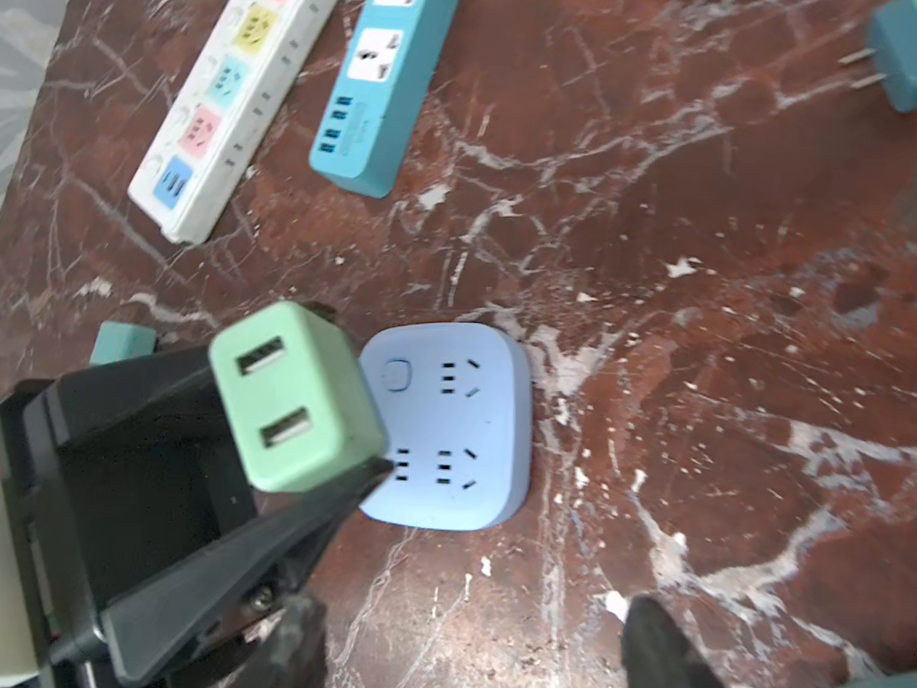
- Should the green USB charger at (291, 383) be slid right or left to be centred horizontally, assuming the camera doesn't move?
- Right.
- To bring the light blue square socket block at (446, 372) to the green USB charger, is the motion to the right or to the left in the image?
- Left.
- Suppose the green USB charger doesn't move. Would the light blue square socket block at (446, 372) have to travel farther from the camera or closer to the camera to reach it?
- Closer.
